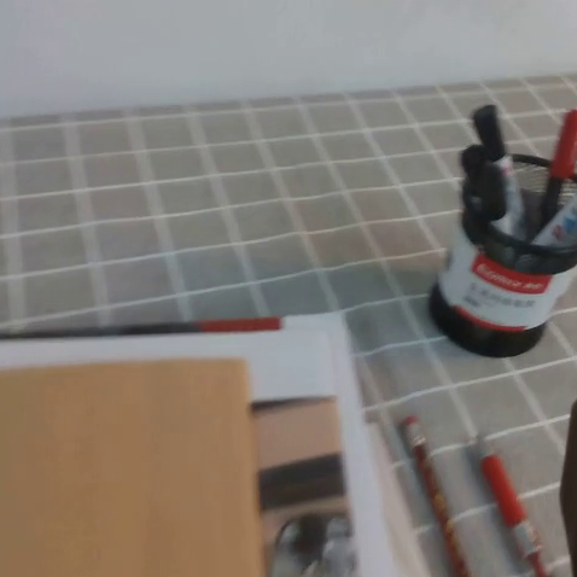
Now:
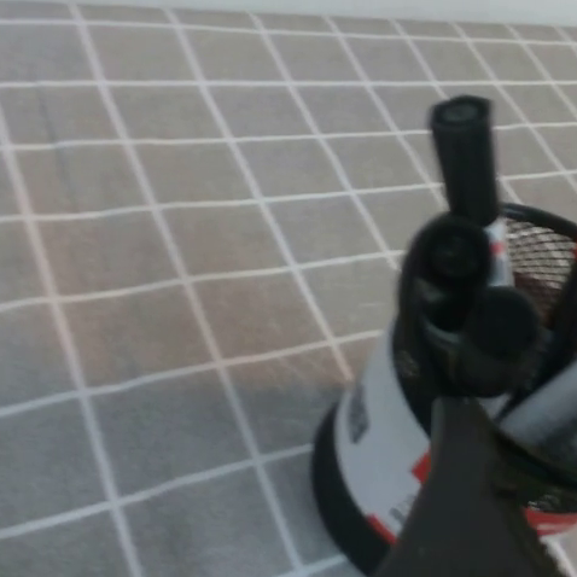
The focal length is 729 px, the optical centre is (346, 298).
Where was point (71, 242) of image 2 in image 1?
[306, 209]
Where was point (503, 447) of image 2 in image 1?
[497, 243]
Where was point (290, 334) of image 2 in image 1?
[417, 247]
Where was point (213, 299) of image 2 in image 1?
[377, 232]
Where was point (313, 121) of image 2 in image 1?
[430, 143]
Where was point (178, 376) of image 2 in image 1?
[361, 264]
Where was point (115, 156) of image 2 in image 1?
[324, 169]
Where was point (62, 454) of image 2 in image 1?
[312, 292]
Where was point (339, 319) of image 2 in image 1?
[445, 240]
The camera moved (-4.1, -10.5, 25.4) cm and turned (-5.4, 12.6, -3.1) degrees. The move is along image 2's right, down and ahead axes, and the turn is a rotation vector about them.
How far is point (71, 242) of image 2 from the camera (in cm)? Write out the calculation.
Same point in image 1: (306, 209)
Lens distortion: small
Without the rotation = (306, 209) rotated by (5.4, -12.6, 3.1) degrees = (146, 127)
Shift in y = 127 - 242 = -115 px
Pixels from centre = 127 - 298 = -171 px
Depth = (focal length * move down - pixels from centre * move ahead) / shift = (729 * (-10.5) - (-171) * 25.4) / (-115) = (-7654.5 - (-4343.4)) / (-115) = -3311.1 / (-115) = 28.8 cm
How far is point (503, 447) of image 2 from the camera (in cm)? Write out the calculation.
Same point in image 1: (497, 243)
Lens distortion: small
Without the rotation = (497, 243) rotated by (5.4, -12.6, 3.1) degrees = (340, 179)
Shift in y = 179 - 447 = -268 px
Pixels from centre = 179 - 298 = -119 px
Depth = (focal length * move down - pixels from centre * move ahead) / shift = (729 * (-10.5) - (-119) * 25.4) / (-268) = (-7654.5 - (-3022.6)) / (-268) = -4631.9 / (-268) = 17.3 cm
